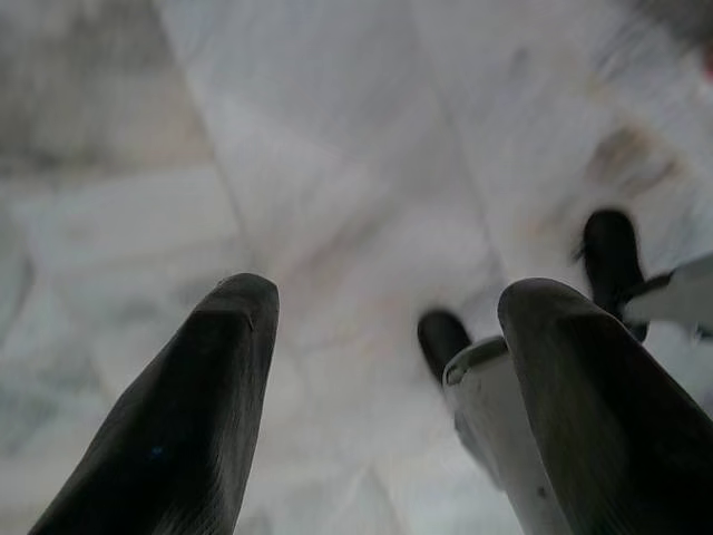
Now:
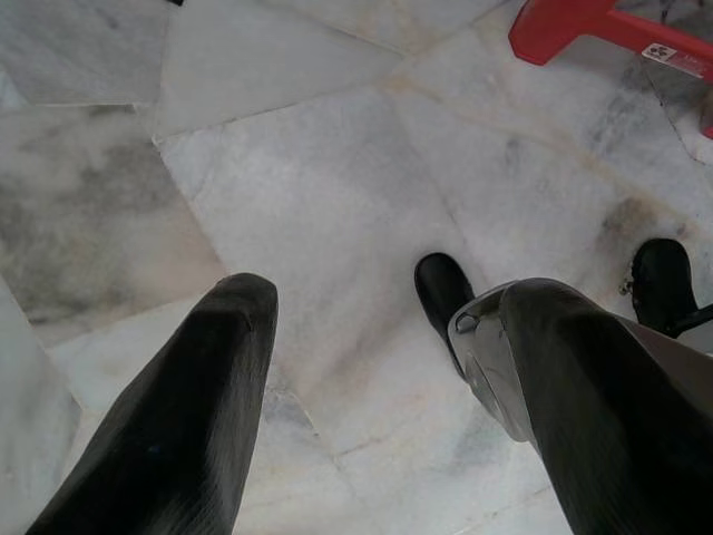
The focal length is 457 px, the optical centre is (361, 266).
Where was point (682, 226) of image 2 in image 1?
[671, 163]
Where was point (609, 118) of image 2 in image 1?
[618, 44]
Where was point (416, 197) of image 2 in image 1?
[415, 96]
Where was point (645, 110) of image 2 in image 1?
[654, 40]
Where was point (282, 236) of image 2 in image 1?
[274, 117]
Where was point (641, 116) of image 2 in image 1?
[648, 46]
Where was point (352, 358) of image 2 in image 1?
[328, 252]
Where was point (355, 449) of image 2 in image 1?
[319, 346]
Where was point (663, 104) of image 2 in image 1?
[673, 36]
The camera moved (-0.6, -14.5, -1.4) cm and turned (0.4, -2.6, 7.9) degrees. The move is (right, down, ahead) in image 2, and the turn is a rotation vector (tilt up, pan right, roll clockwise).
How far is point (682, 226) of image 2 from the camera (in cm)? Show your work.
Match in image 1: (671, 163)
Lens distortion: small
Without the rotation = (671, 163) rotated by (-0.4, 2.6, -7.9) degrees = (684, 119)
Disparity in y = 119 - 226 = -107 px
Pixels from centre = 119 - 266 = -147 px
Depth = (focal length * move down - pixels from centre * move ahead) / disparity = (457 * (-14.5) - (-147) * (-1.4)) / (-107) = (-6626.5 - 205.8) / (-107) = -6832.3 / (-107) = 63.9 cm
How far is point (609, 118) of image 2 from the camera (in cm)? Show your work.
Match in image 1: (618, 44)
Lens distortion: small
Without the rotation = (618, 44) rotated by (-0.4, 2.6, -7.9) degrees = (611, 7)
Disparity in y = 7 - 118 = -111 px
Pixels from centre = 7 - 266 = -259 px
Depth = (focal length * move down - pixels from centre * move ahead) / disparity = (457 * (-14.5) - (-259) * (-1.4)) / (-111) = (-6626.5 - 362.6) / (-111) = -6989.1 / (-111) = 63.0 cm
